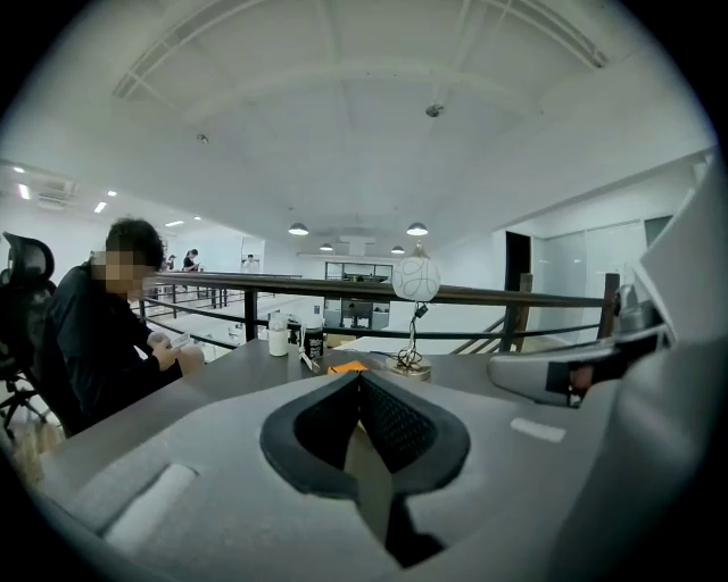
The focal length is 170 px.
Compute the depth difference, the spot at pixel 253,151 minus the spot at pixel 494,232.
-2.0ft

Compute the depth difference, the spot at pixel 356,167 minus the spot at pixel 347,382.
10.0ft

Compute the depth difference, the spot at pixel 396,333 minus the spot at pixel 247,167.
-6.1ft

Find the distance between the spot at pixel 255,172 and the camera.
9.6ft

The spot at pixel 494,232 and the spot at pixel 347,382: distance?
13.9ft

